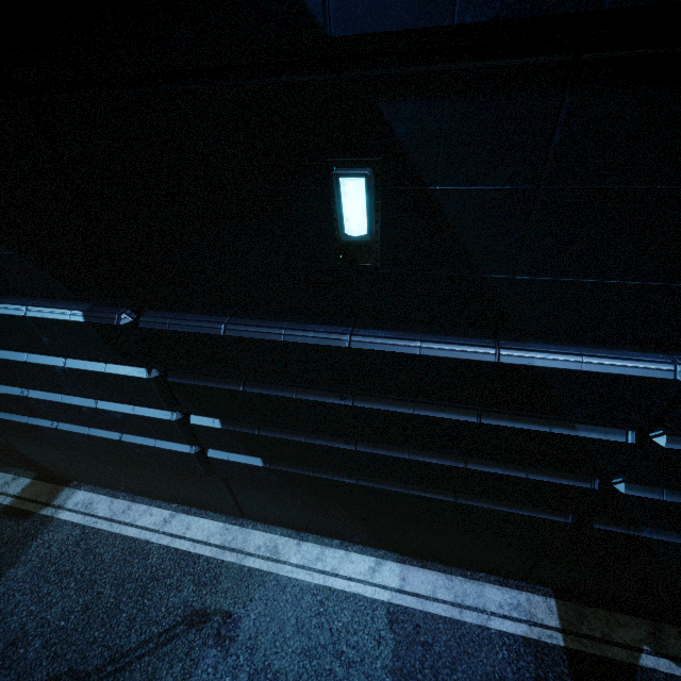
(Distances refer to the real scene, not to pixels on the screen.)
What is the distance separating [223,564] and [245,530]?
755 mm

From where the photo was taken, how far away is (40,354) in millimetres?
5340

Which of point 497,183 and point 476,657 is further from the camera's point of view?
point 476,657

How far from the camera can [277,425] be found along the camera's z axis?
4.90 m

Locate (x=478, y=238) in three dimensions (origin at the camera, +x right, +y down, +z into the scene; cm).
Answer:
(117, -86, 288)

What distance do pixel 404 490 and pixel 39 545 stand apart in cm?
875

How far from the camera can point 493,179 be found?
8.48 ft

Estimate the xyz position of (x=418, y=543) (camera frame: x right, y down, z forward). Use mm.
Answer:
(1546, 4007, 6730)

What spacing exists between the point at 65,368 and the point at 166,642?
544 centimetres

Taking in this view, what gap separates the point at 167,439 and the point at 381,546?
16.0ft

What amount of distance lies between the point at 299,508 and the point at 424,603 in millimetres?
2998

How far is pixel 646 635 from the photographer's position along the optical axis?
19.8 feet

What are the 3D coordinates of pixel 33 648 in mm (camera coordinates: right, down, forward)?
(-5804, 5824, 6438)

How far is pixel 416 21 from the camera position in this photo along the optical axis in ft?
6.54

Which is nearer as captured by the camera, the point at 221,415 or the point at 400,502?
the point at 221,415

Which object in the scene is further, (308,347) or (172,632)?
(172,632)

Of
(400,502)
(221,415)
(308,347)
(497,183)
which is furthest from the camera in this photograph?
(400,502)

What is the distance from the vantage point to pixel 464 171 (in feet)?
8.52

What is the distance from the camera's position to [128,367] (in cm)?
498

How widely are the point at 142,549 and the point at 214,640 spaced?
265cm

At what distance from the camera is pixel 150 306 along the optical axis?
4.43 meters

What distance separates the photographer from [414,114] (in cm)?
245

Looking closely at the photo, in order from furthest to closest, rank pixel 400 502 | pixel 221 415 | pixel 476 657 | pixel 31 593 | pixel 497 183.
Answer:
pixel 31 593
pixel 476 657
pixel 400 502
pixel 221 415
pixel 497 183
